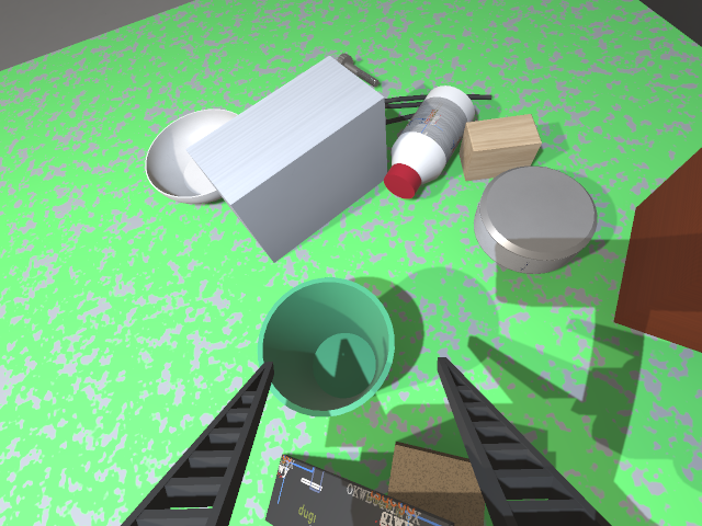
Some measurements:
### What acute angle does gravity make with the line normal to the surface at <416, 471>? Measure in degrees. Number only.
0

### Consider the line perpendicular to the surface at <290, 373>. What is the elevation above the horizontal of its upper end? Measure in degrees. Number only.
8

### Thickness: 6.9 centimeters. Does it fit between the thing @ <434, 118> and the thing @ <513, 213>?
no

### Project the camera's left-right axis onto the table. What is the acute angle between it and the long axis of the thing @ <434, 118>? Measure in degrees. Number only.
58

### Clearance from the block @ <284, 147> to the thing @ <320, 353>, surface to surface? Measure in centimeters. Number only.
7.1

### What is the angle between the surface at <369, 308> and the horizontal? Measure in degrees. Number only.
82

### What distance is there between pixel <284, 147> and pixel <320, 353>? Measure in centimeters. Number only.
15.5

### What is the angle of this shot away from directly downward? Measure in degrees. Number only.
25

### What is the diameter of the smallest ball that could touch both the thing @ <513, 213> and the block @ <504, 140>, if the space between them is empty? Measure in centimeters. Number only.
1.3

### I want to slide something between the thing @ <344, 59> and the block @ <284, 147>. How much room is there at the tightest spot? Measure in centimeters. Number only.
7.0

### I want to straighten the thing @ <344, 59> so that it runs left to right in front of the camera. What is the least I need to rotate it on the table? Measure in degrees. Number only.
47

